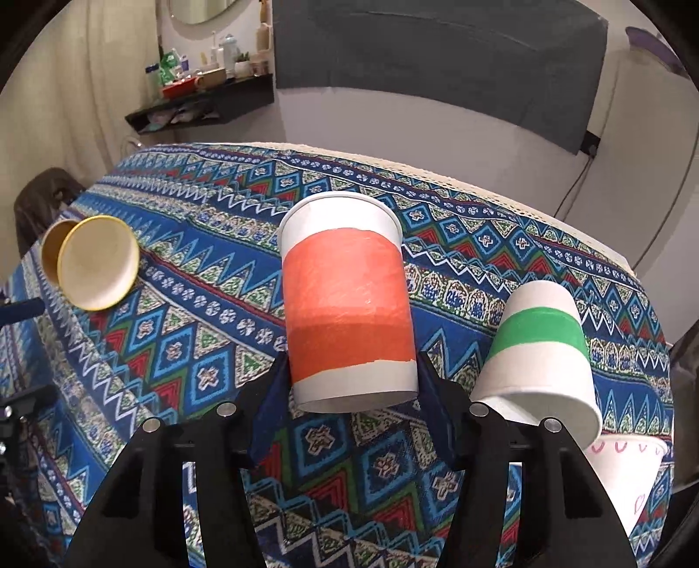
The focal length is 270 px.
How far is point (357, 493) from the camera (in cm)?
10.4
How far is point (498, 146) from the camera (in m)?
0.72
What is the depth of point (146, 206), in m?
0.25
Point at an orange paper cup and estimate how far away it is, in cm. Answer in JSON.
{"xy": [350, 340], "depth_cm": 9.4}
